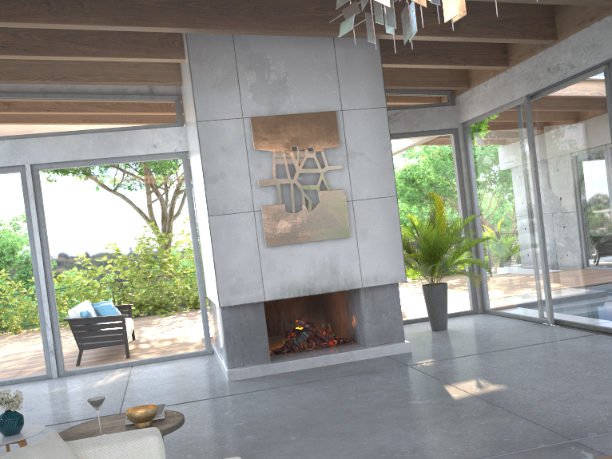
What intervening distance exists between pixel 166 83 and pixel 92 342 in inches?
133

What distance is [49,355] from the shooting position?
8917mm

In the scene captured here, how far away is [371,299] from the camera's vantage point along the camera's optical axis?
25.4 ft

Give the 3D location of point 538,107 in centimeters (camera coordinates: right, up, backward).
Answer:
(273, 143, -826)

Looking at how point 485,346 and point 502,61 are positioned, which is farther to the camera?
point 502,61

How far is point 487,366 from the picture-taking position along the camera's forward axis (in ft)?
21.1

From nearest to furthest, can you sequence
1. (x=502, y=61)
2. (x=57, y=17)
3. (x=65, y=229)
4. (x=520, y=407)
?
(x=520, y=407) → (x=57, y=17) → (x=502, y=61) → (x=65, y=229)

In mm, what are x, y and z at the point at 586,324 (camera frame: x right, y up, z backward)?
(3117, -1057, -7744)

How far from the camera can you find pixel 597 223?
7370 mm

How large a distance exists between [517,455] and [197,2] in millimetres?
4912

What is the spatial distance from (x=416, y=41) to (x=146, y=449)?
20.4 ft

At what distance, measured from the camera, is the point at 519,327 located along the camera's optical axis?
840 cm

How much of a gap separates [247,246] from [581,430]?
4.00 metres

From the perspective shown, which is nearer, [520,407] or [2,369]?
[520,407]

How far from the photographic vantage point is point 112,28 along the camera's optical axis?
6638 mm

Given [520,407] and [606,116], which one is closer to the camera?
[520,407]

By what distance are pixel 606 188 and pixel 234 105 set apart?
3905 millimetres

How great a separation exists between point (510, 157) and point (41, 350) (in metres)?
6.37

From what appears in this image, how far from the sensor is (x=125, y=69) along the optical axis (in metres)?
8.71

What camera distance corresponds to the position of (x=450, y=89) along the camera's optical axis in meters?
9.70

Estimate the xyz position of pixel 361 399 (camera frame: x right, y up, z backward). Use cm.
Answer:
(46, -140, -578)

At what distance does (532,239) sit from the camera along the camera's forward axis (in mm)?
8548

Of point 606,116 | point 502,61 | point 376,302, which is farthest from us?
point 502,61
